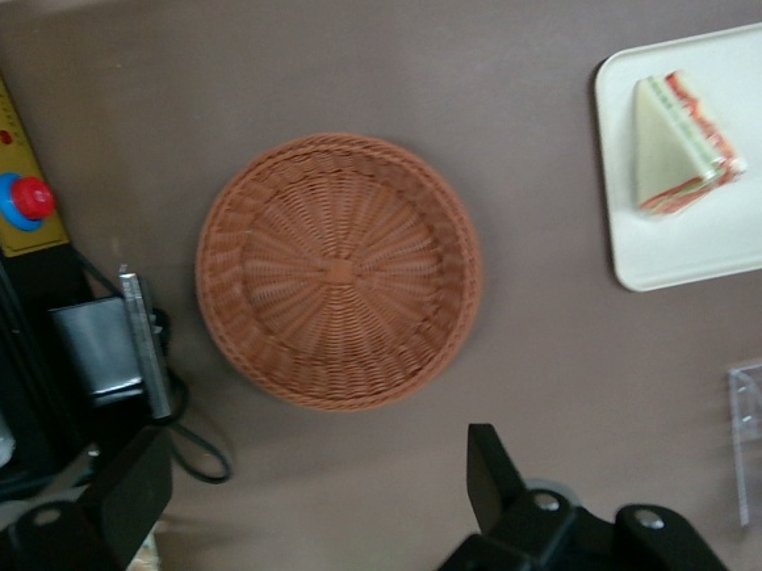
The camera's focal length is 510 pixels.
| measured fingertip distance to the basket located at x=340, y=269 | 40.6 centimetres |
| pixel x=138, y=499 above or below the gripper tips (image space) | below |
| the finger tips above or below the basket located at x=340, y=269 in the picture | below |
